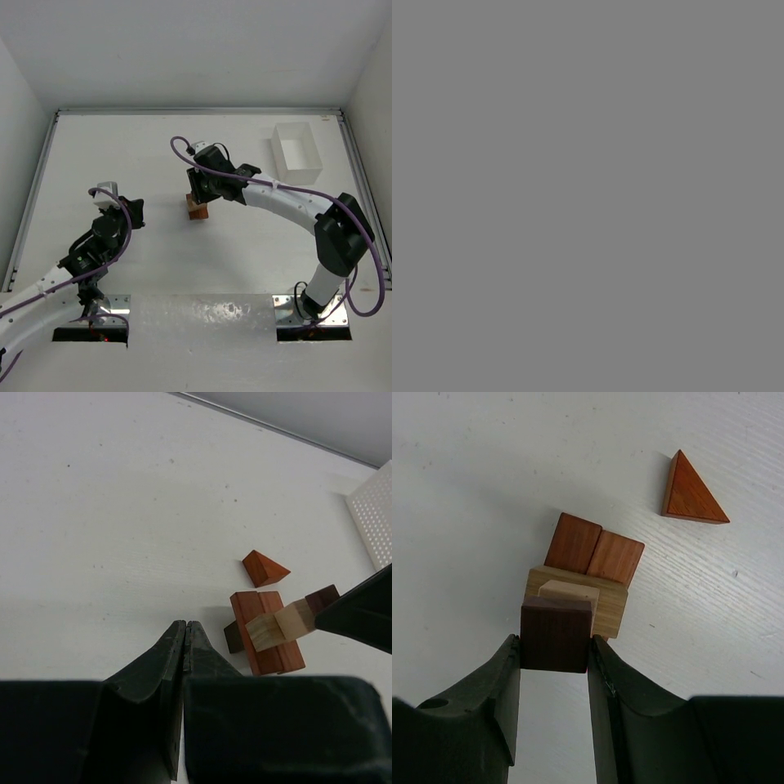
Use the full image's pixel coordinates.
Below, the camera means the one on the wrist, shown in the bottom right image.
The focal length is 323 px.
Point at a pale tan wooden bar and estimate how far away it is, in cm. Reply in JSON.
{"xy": [610, 610], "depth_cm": 19.0}
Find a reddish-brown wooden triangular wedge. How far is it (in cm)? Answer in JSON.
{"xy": [690, 492], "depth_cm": 21.1}
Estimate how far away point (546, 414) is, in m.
0.242
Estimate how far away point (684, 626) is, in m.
0.253
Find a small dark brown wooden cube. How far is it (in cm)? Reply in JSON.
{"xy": [555, 623], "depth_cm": 13.8}
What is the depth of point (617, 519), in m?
0.247
